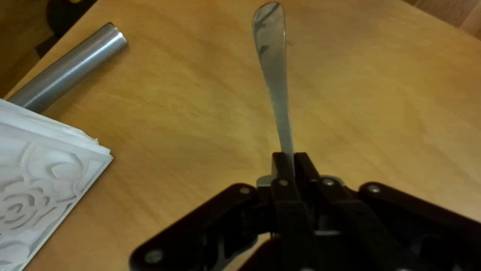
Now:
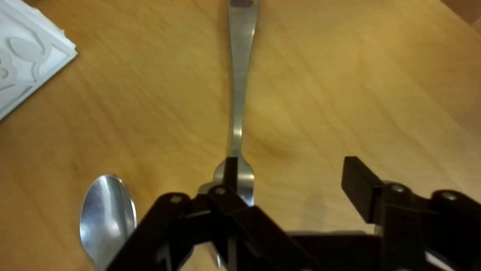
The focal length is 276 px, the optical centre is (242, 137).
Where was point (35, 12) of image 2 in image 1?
[70, 131]
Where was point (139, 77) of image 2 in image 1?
[181, 171]
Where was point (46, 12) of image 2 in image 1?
[73, 119]
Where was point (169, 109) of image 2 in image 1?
hidden
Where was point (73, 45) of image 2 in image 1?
[108, 150]
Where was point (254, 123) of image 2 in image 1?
hidden
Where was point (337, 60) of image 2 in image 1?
[385, 117]
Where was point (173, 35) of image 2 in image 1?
[207, 121]
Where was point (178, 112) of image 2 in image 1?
hidden
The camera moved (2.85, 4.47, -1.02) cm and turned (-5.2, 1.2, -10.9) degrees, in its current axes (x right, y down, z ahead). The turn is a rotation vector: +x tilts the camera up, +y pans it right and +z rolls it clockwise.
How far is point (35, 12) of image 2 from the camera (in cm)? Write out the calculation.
Match in image 1: (70, 131)
Lens distortion: small
With the camera's turn undone = (70, 131) rotated by (5.2, -1.2, 10.9) degrees = (67, 72)
Disparity in y = 72 - 12 = 60 px
Pixels from centre = 72 - 137 = -65 px
Depth = (focal length * move down - pixels from centre * move ahead) / disparity = (276 * 4.47 - (-65) * (-1.02)) / 60 = (1233.72 - 66.3) / 60 = 1167.42 / 60 = 19.5 cm
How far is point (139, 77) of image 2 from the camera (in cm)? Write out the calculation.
Match in image 1: (181, 171)
Lens distortion: small
With the camera's turn undone = (181, 171) rotated by (5.2, -1.2, 10.9) degrees = (172, 133)
Disparity in y = 133 - 77 = 56 px
Pixels from centre = 133 - 137 = -4 px
Depth = (focal length * move down - pixels from centre * move ahead) / disparity = (276 * 4.47 - (-4) * (-1.02)) / 56 = (1233.72 - 4.08) / 56 = 1229.64 / 56 = 22.0 cm
